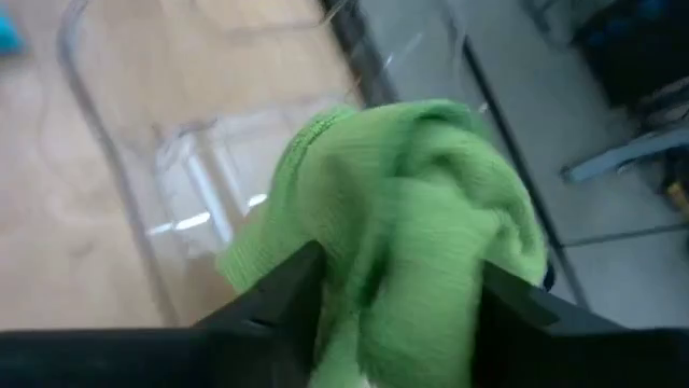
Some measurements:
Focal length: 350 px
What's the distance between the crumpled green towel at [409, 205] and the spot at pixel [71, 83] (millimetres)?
Just about 219 millimetres.
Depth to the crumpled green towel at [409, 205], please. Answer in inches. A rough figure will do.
The crumpled green towel at [409, 205] sits about 3 inches away.
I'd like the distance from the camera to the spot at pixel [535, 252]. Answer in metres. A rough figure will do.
Maybe 0.09 metres.
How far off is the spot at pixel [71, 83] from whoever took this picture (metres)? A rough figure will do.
0.20 metres.
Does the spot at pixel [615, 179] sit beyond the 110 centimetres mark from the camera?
yes
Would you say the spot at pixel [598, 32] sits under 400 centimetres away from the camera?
yes
